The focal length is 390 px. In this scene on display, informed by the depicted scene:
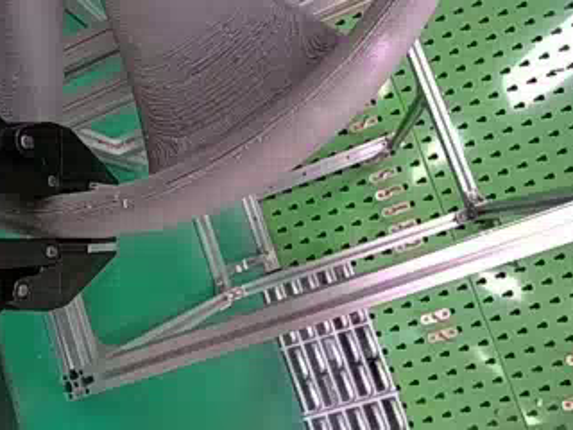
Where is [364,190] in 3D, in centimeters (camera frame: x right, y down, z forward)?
(21.1, -6.6, 106.8)

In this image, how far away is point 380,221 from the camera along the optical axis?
106.1 cm

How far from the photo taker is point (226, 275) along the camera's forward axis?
2.200 ft

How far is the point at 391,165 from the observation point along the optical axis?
1.06 metres

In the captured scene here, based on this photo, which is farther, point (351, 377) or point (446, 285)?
point (446, 285)

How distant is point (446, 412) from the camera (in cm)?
102.9

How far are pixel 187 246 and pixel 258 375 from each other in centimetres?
29.5

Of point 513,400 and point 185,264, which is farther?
point 513,400

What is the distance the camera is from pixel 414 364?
1042mm

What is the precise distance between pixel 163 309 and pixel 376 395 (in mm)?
643

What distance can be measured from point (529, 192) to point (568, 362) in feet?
1.46

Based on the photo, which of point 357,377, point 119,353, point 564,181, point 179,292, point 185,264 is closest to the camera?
point 119,353

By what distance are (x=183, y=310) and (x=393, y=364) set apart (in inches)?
29.55

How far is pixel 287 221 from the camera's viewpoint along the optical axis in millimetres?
1091

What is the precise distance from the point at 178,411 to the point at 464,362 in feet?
2.86

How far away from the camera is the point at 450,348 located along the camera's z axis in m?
1.03

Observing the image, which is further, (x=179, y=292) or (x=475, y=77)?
(x=475, y=77)

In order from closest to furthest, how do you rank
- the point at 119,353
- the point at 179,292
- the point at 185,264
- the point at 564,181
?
the point at 119,353 → the point at 179,292 → the point at 185,264 → the point at 564,181

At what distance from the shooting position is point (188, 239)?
619mm

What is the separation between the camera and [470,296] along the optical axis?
1.03 metres

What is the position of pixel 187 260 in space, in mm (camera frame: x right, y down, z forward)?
(-150, 69, 577)

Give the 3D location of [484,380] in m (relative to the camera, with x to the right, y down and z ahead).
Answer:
(0.517, 0.435, 1.019)

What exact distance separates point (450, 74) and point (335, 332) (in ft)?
2.43
